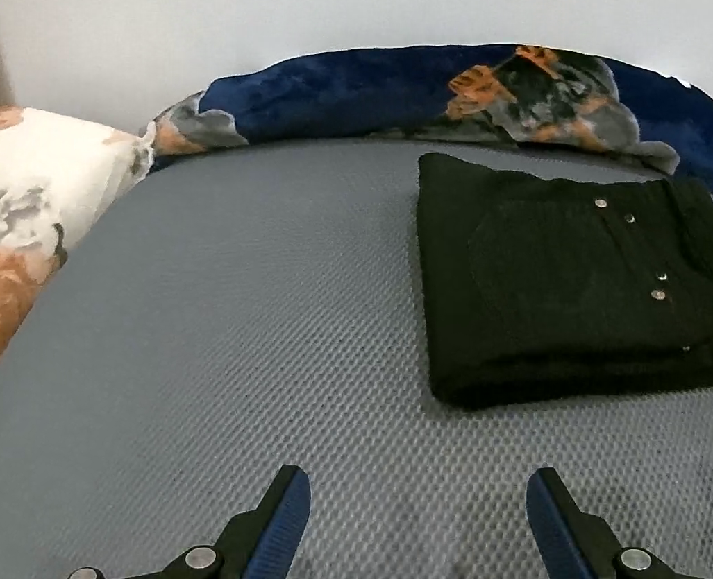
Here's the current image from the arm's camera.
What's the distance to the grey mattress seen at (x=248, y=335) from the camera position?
about 28.6 cm
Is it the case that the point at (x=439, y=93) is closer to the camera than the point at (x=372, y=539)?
no
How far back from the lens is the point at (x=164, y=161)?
about 53.0 cm
